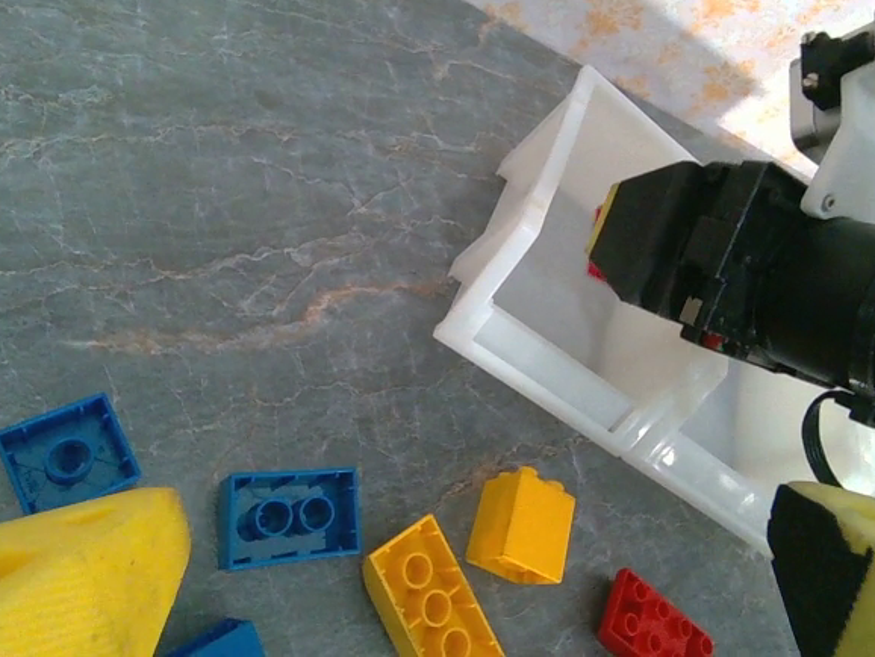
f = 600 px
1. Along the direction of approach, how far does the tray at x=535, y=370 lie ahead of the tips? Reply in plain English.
Depth-wise, along the approach, the tray at x=535, y=370 lies in front of the fingers by 174 millimeters.
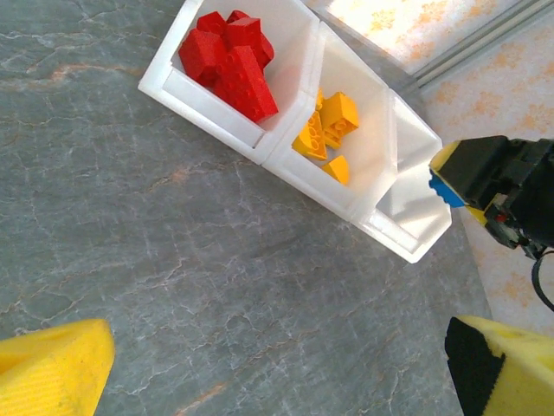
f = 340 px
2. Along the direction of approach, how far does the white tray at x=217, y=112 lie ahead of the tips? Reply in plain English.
Depth-wise, along the approach, the white tray at x=217, y=112 lies in front of the fingers by 220 millimeters.
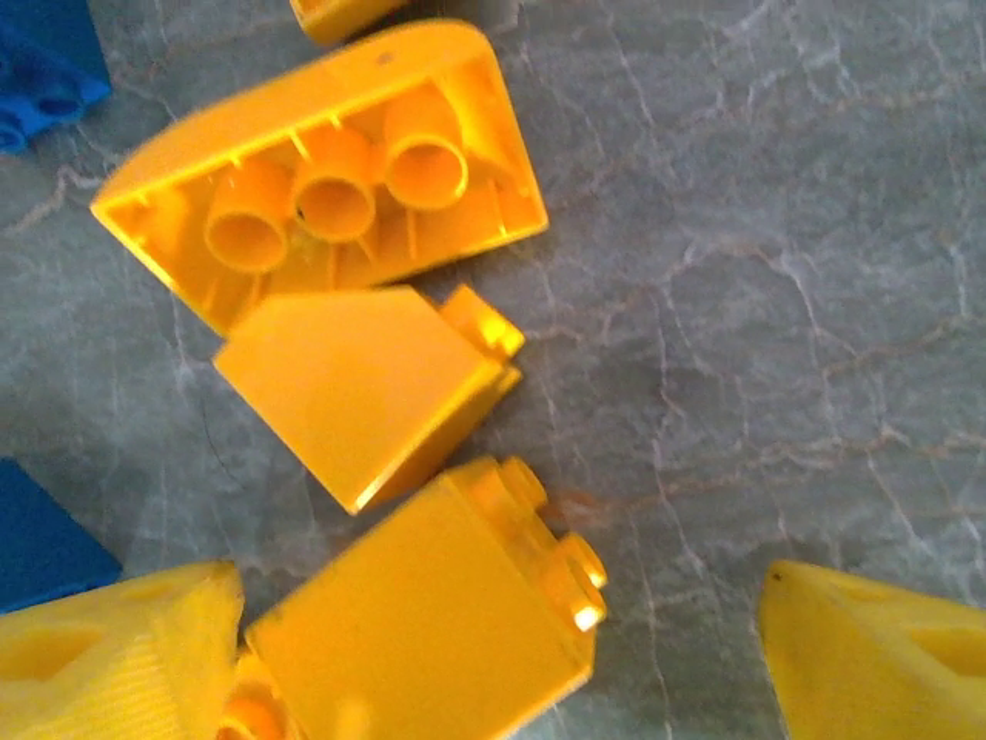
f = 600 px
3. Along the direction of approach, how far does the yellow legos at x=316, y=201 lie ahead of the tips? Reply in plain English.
Depth-wise, along the approach, the yellow legos at x=316, y=201 lies in front of the fingers by 29 millimeters.
